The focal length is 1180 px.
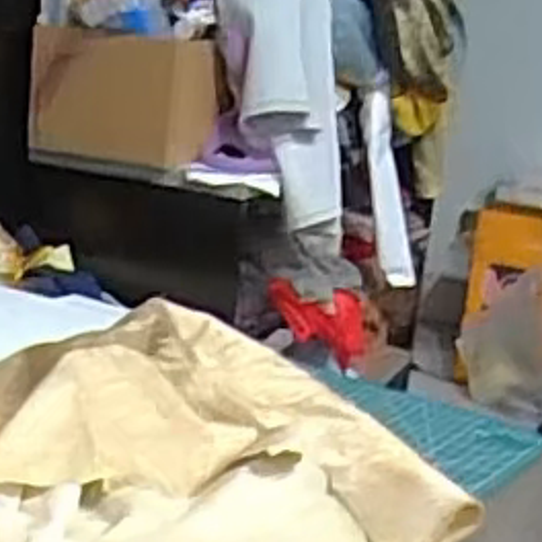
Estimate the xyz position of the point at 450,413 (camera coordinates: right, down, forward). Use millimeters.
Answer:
(141, 113, 935)

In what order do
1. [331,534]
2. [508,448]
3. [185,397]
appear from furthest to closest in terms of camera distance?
[508,448], [185,397], [331,534]

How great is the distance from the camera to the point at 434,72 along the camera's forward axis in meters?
1.761

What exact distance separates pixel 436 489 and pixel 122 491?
0.192m

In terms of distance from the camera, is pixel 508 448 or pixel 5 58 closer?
pixel 508 448

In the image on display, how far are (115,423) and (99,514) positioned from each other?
0.226 feet

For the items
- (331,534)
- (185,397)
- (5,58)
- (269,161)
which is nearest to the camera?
(331,534)

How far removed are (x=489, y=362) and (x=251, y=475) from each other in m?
2.160

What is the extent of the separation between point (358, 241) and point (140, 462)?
3.857ft

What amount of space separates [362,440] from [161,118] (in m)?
0.834

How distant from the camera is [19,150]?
4.874ft

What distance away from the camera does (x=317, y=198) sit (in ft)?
5.303

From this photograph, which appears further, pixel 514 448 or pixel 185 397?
pixel 514 448

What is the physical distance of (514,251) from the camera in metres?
2.885

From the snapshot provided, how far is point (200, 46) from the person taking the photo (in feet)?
4.788

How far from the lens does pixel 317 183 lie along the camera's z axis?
62.70 inches

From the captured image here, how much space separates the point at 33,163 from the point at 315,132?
0.364 m

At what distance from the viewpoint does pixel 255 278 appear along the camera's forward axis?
156.4 cm

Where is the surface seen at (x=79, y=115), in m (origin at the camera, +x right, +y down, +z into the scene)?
(-0.243, -0.196, 1.483)

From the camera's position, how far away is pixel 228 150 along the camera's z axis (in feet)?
4.860

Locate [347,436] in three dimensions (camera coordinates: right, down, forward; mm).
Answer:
(51, 109, 781)

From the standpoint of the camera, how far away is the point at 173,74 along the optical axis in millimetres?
1480
